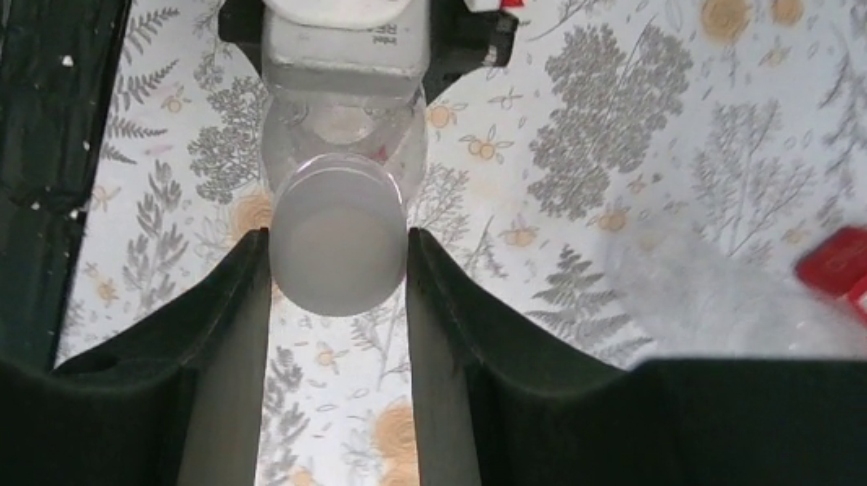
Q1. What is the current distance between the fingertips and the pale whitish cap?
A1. 0.5 centimeters

